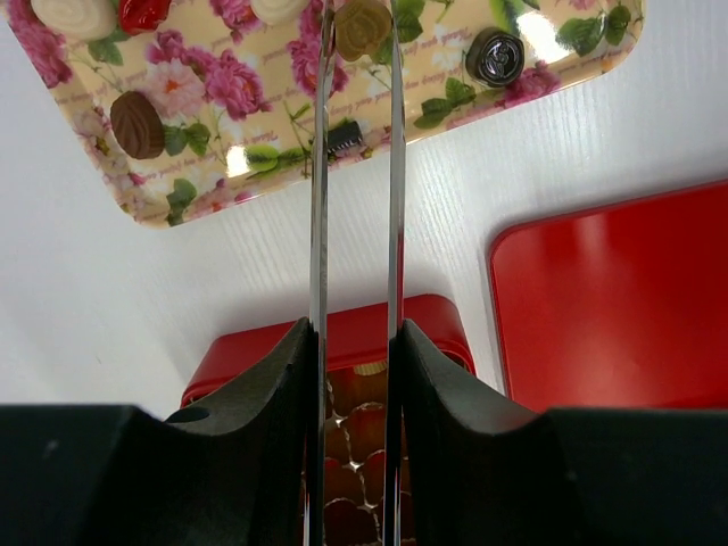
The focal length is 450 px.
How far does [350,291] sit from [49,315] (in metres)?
0.22

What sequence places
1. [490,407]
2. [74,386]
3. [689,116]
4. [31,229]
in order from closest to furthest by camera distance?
1. [490,407]
2. [689,116]
3. [31,229]
4. [74,386]

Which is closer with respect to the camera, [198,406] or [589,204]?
[198,406]

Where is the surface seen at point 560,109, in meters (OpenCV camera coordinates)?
(0.108, -0.091, 0.245)

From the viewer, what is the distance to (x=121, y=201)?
25.9 cm

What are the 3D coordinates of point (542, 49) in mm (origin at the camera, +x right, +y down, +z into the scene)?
(92, -117, 229)

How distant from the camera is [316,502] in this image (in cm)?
11.7

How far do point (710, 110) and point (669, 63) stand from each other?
0.04 m

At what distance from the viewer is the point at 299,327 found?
5.27 inches

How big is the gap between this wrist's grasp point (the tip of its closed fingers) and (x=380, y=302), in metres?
0.15

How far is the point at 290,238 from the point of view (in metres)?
0.28

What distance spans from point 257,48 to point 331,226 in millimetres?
107

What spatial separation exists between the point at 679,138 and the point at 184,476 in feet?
0.98

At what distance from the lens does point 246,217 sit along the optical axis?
0.915 ft

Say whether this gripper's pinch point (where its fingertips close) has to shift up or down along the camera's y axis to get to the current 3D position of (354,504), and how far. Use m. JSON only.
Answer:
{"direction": "down", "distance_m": 0.149}

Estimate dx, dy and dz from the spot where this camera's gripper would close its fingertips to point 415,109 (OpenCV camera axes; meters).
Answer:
(0.031, -0.109, 0.095)

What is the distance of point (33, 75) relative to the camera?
246 mm

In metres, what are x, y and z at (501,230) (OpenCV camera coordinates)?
(0.084, -0.028, 0.277)

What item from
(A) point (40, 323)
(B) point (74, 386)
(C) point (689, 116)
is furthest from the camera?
(B) point (74, 386)

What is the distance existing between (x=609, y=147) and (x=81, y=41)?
29.5 cm

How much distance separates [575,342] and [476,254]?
0.10 m

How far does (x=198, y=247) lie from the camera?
28.9cm

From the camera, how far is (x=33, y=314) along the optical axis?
1.038 feet

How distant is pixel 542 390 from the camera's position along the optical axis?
0.33 meters

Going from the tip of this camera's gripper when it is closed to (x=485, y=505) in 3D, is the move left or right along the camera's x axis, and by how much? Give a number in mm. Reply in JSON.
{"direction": "right", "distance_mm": 18}

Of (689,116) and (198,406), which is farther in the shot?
(689,116)

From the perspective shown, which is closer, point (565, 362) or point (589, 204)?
point (589, 204)
